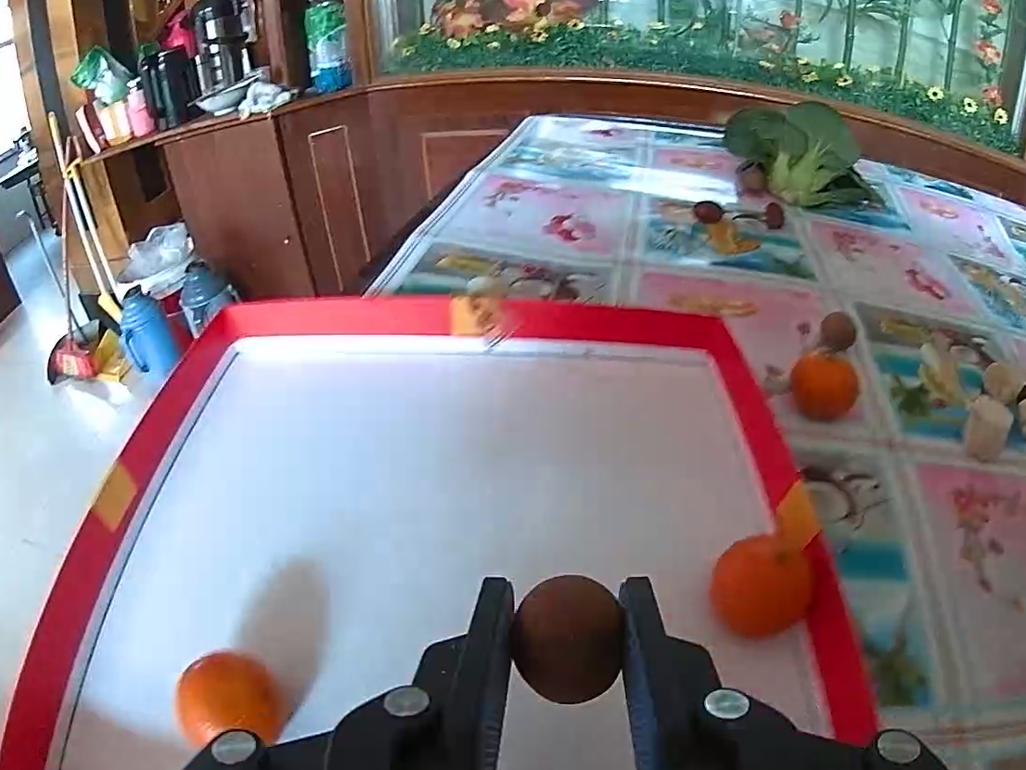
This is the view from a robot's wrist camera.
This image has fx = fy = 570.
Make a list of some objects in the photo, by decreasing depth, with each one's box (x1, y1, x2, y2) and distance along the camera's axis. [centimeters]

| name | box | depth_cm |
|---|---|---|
| blue kettle | [180, 260, 239, 339] | 127.2 |
| blue kettle | [121, 291, 181, 379] | 123.2 |
| white mushroom | [982, 361, 1023, 405] | 26.8 |
| orange fruit | [789, 353, 859, 420] | 24.6 |
| white mushroom | [962, 394, 1014, 461] | 22.9 |
| orange fruit | [710, 535, 813, 638] | 16.0 |
| orange fruit | [175, 650, 288, 748] | 12.4 |

